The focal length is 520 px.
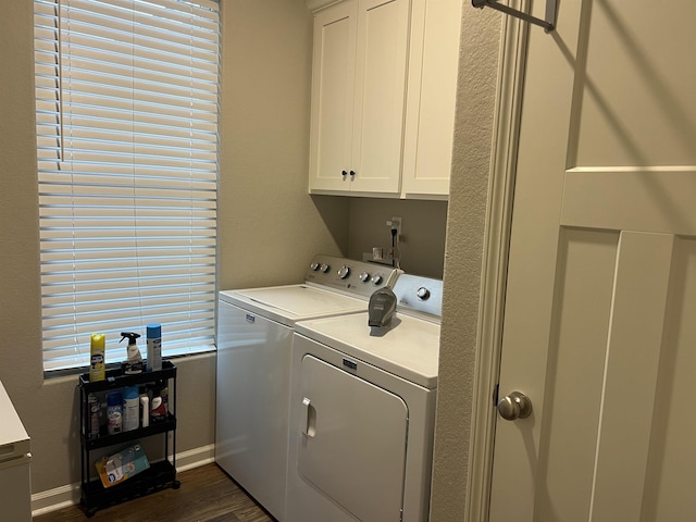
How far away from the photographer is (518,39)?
1.11m

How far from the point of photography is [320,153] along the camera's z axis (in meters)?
2.85

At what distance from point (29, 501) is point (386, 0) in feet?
7.42

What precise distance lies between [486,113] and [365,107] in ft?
4.52

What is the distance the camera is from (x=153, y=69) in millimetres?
2447

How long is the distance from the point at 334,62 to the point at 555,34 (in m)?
1.81

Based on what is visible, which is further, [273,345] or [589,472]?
[273,345]

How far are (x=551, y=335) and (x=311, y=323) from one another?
45.6 inches

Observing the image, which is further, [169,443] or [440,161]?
[169,443]

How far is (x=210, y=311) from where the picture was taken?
2.78 metres

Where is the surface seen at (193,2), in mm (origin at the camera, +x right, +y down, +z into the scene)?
(-752, -1253, 2500)

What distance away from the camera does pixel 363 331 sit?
79.1 inches

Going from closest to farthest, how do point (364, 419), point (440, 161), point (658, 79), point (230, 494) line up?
point (658, 79)
point (364, 419)
point (440, 161)
point (230, 494)

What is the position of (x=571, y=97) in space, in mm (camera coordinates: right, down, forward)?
(447, -327, 1031)

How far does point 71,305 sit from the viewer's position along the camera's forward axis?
2361 mm

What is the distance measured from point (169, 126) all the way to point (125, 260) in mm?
687

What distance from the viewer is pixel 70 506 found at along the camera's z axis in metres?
2.37

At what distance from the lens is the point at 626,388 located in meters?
0.98

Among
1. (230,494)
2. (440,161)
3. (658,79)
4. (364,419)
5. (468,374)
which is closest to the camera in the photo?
(658,79)

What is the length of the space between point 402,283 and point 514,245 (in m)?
1.20

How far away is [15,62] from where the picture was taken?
2.07 m

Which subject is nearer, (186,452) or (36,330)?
(36,330)

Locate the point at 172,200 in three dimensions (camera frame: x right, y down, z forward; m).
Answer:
(-0.88, -0.30, 2.58)
